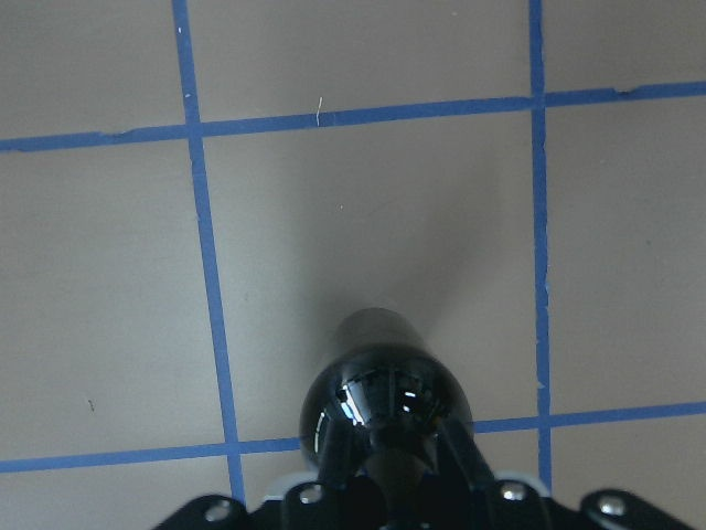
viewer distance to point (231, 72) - 351 mm.
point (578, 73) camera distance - 354 mm.
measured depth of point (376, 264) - 373 mm.
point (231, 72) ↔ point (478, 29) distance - 172 mm.
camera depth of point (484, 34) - 349 mm.
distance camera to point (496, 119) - 358 mm.
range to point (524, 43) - 351 mm.
